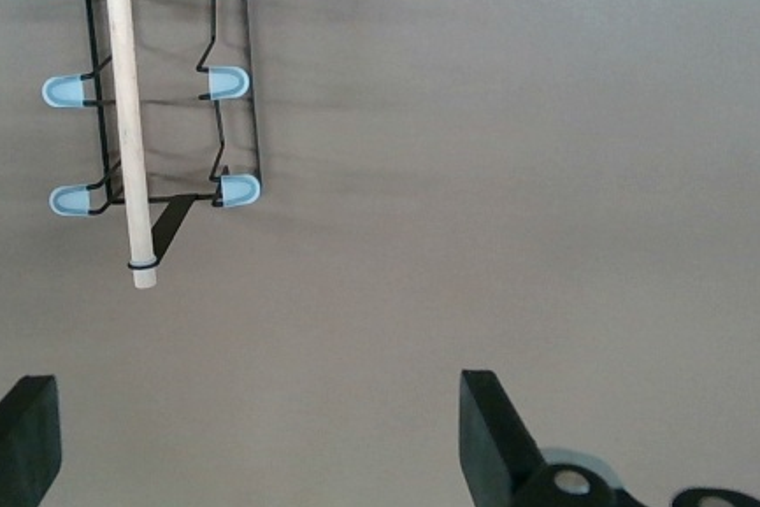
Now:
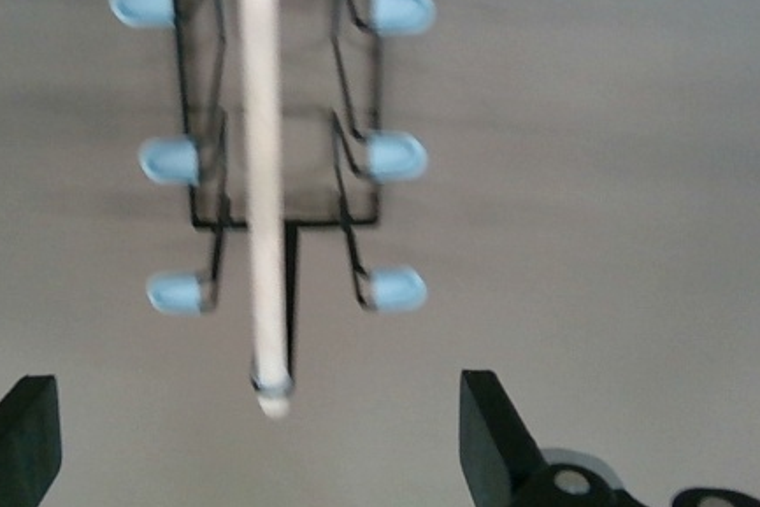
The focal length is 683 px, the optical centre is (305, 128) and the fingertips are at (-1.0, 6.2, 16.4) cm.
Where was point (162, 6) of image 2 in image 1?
out of view
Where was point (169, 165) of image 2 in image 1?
[63, 95]
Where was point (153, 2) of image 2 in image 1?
out of view
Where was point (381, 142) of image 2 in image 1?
[219, 71]
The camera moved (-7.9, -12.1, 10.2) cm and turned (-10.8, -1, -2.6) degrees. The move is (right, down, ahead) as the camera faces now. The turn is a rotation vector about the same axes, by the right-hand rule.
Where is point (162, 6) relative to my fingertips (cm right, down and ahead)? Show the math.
In image 1: out of view, so can't triangulate
Depth ≈ 28.4 cm
Right of the camera = (x − centre x) × depth ÷ focal length = (162 − 305) × 28.4 ÷ 683 = -5.9 cm
Down from the camera = (y − centre y) × depth ÷ focal length = (6 − 128) × 28.4 ÷ 683 = -5.1 cm
From the fingertips = (right, down, depth) − fingertips = (-5.9, -5.1, 28.4) − (-1.0, 6.2, 16.4) = (-4.9, -11.3, 12.0) cm
Between the fingers? no
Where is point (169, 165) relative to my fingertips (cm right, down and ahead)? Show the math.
In image 1: (63, 95)
Lens distortion: small
Without the rotation = (63, 95) rotated by (10.8, 1, 2.6) degrees = (74, -47)
Shift in y = -47 − 165 = -212 px
Pixels from centre = -47 − 128 = -175 px
Depth = (focal length × move down − pixels from centre × move ahead) ÷ shift = (683 × (-12.1) − (-175) × 10.2) ÷ (-212) = (-8264.3 − (-1785)) ÷ (-212) = -6479.3 ÷ (-212) = 30.6 cm
Right of the camera = (x − centre x) × depth ÷ focal length = (169 − 305) × 30.6 ÷ 683 = -6.1 cm
Down from the camera = (y − centre y) × depth ÷ focal length = (165 − 128) × 30.6 ÷ 683 = 1.7 cm
From the fingertips = (right, down, depth) − fingertips = (-6.1, 1.7, 30.6) − (-1.0, 6.2, 16.4) = (-5.1, -4.5, 14.2) cm
Between the fingers? no
